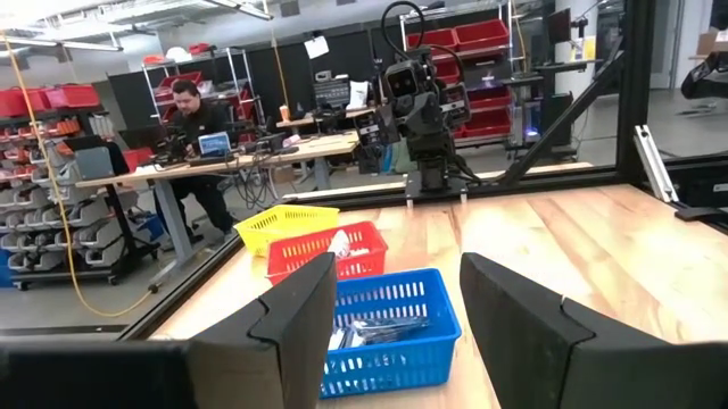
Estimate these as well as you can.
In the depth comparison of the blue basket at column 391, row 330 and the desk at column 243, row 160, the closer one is the blue basket.
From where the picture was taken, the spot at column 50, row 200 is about 2.55 metres away.
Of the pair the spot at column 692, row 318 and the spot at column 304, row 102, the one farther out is the spot at column 304, row 102.
